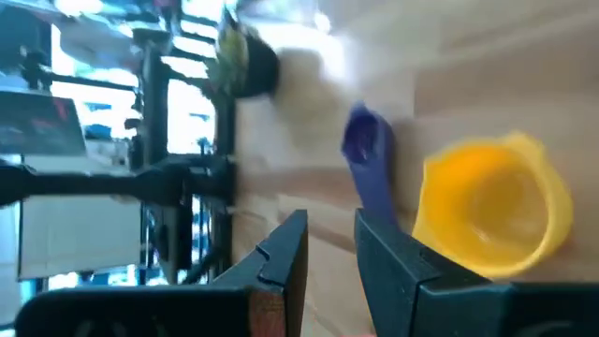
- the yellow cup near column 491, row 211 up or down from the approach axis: down
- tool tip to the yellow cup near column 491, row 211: 13.7 cm
